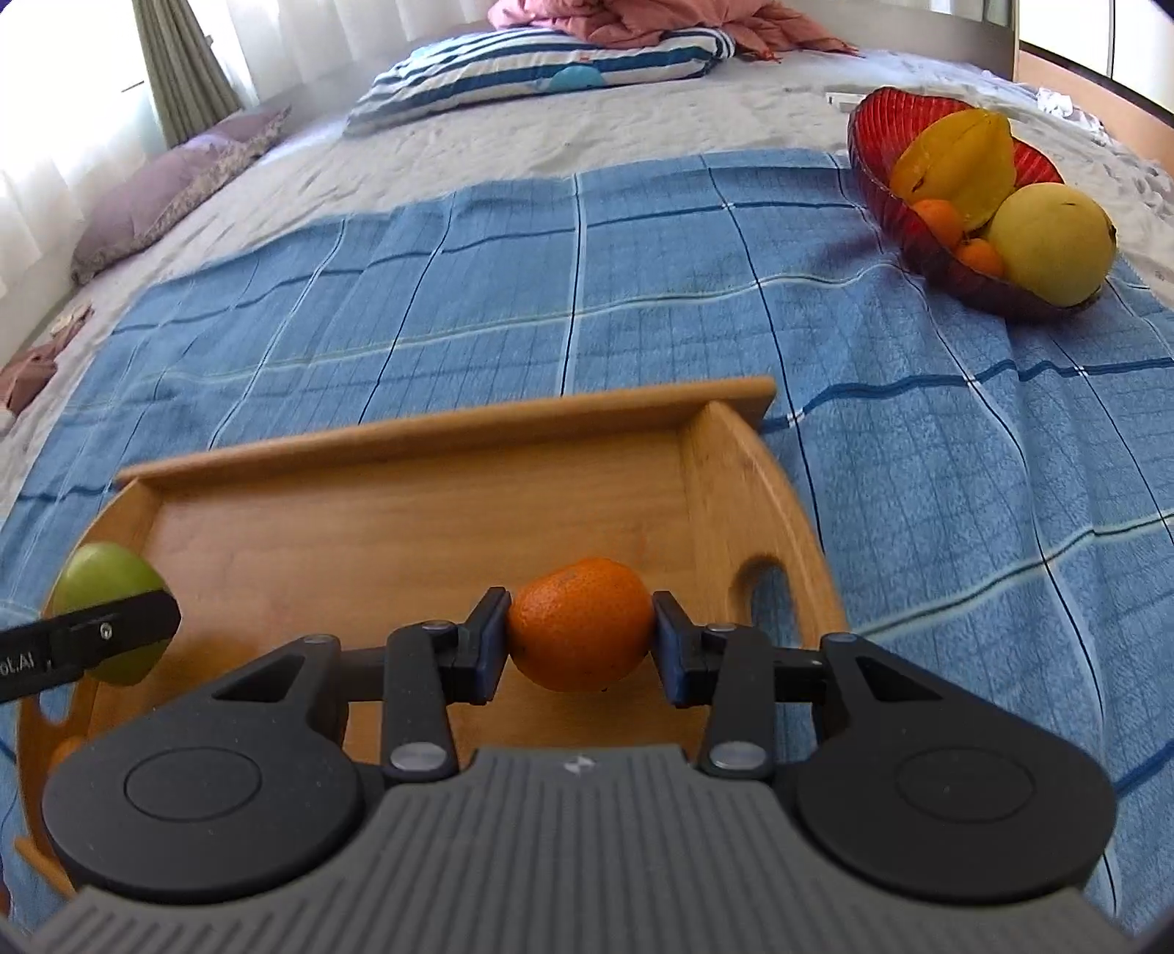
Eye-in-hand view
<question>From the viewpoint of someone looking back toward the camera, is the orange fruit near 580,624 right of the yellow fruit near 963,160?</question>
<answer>yes</answer>
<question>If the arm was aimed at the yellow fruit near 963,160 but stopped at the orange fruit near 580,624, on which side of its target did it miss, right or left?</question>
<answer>left</answer>
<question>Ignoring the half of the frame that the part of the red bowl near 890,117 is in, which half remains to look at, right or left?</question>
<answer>left</answer>
